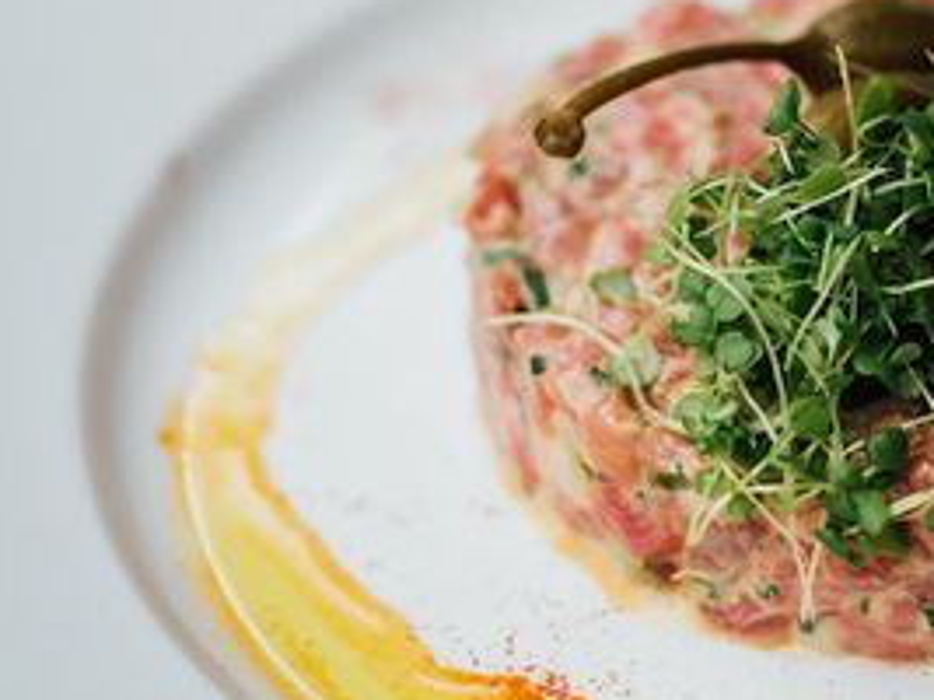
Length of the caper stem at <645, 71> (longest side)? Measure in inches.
around 1.1 inches

